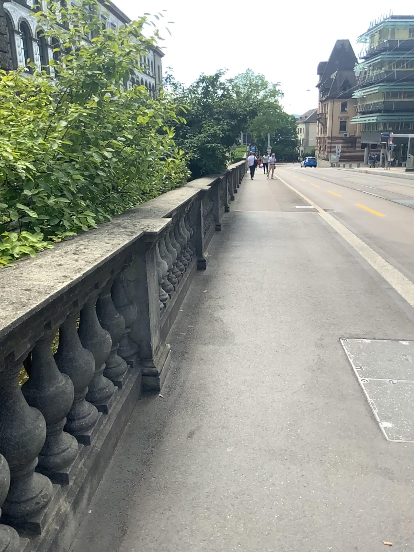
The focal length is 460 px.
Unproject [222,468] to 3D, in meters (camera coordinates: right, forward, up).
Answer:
(0.08, 2.20, -0.95)

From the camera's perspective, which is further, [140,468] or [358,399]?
[358,399]

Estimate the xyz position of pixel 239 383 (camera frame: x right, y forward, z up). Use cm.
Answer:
(22, 303, -75)

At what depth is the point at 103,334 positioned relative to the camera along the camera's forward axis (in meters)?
2.32

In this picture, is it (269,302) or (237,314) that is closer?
(237,314)

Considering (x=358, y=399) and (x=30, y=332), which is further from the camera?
(x=358, y=399)

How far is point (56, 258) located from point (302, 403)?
1.75 metres

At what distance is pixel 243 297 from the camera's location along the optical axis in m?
4.73

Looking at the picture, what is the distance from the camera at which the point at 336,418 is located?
2.63m

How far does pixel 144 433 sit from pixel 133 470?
308 mm

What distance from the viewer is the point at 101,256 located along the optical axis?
74.6 inches

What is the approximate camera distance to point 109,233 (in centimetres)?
244

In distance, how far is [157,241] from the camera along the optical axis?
10.4ft

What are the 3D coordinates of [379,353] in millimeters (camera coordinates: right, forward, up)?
(1316, 3479, -635)

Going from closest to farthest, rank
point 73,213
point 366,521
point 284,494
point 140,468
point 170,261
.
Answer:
point 366,521, point 284,494, point 140,468, point 73,213, point 170,261

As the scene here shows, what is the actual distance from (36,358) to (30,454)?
0.35 metres

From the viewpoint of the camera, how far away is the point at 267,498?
2008mm

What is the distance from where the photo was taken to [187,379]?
122 inches

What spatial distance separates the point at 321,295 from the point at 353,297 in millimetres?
317

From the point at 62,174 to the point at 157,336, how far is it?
1.24 metres

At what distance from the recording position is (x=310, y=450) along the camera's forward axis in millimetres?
2338

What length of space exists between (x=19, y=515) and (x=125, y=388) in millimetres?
989

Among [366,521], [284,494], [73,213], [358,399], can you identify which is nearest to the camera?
[366,521]
